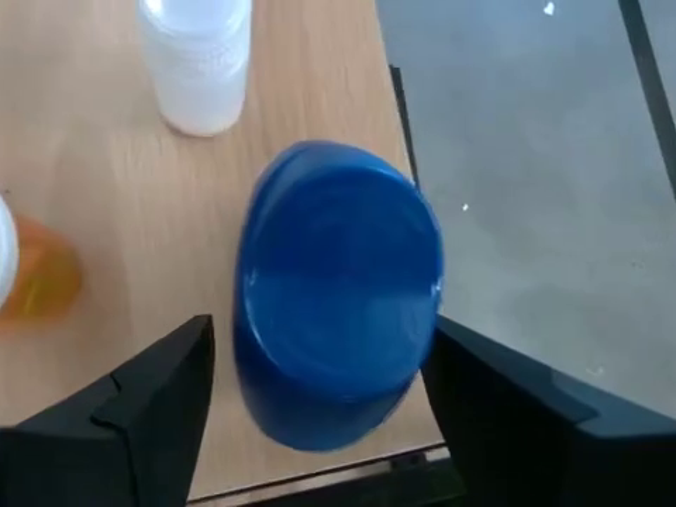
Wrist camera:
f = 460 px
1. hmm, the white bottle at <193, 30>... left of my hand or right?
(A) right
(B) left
(B) left
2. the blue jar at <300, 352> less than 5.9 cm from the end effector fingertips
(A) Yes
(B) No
(A) Yes
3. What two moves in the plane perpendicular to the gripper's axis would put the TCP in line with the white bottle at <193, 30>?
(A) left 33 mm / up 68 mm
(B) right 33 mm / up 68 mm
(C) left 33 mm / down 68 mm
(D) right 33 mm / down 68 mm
(A) left 33 mm / up 68 mm
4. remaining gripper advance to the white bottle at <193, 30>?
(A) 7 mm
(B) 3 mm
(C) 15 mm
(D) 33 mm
(D) 33 mm
